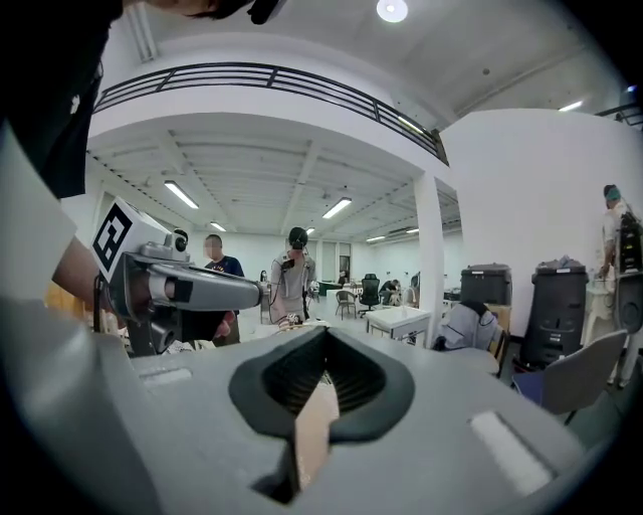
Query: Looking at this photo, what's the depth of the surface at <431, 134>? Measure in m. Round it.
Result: 2.4 m
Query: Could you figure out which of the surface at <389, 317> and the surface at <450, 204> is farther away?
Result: the surface at <450, 204>
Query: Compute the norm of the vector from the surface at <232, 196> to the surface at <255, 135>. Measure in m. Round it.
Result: 2.0 m
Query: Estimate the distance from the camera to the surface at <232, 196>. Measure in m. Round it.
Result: 3.0 m
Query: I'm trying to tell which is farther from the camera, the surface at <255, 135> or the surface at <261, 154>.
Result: the surface at <261, 154>
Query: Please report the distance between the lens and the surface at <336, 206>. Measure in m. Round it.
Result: 3.0 m
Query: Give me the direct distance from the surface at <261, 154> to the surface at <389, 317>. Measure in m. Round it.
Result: 2.7 m
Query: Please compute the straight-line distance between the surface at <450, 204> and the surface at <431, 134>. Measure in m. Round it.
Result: 1.7 m
